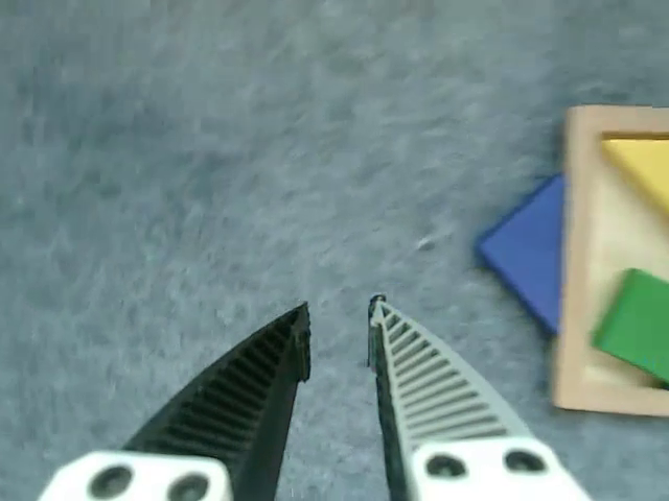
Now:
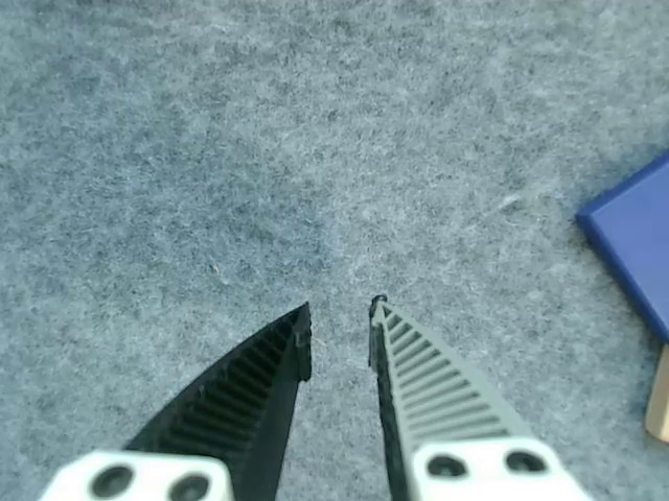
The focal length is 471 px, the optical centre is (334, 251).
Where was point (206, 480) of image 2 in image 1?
on the gripper
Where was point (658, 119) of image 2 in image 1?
[523, 174]
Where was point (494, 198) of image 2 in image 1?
[415, 241]
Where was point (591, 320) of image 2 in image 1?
[496, 323]
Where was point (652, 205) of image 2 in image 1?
[522, 236]
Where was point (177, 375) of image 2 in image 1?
hidden
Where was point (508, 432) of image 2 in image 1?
on the gripper
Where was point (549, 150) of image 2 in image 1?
[449, 204]
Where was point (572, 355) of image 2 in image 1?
[486, 351]
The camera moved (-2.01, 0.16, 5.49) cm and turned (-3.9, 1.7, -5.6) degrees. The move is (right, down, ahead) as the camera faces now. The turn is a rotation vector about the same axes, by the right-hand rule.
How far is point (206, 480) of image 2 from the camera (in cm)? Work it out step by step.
In image 1: it moves with the camera, so can't triangulate
Depth by eye ≈ 7.1 cm
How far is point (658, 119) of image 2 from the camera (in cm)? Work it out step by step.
In image 1: (523, 174)
Lens distortion: small
Without the rotation = (523, 174) rotated by (3.9, -1.7, 5.6) degrees = (517, 160)
Disparity in x = 517 - 658 = -141 px
Pixels from centre = 517 - 334 = 183 px
Depth = (focal length · move right - pixels from centre · move ahead) / disparity = (471 · (-2.01) - 183 · 5.49) / (-141) = (-946.71 - 1004.67) / (-141) = -1951.38 / (-141) = 13.8 cm
